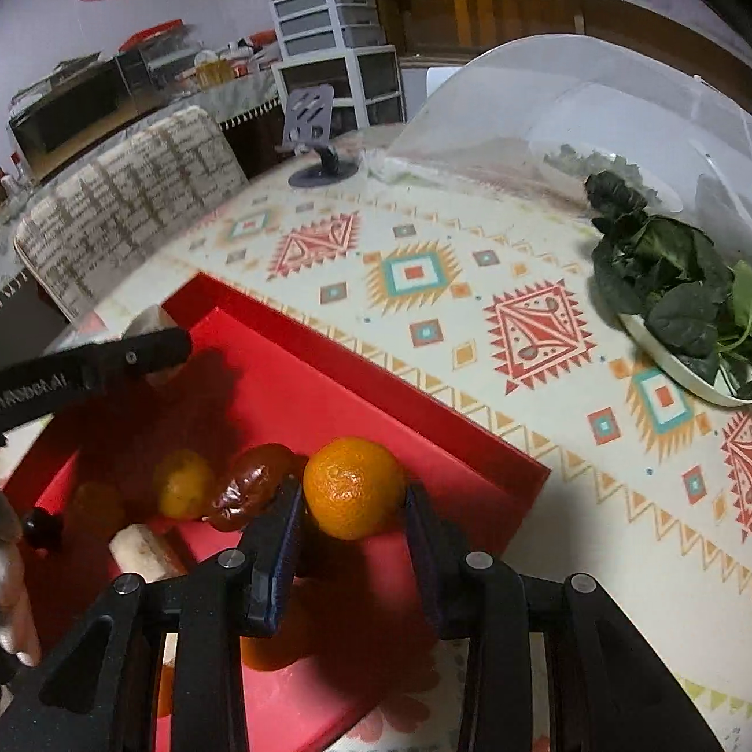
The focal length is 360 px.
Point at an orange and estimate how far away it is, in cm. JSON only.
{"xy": [353, 495], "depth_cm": 10.7}
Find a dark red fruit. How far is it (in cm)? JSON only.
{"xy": [252, 486], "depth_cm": 13.1}
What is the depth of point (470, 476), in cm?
14.6
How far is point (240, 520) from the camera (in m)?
0.131
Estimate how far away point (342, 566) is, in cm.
13.6
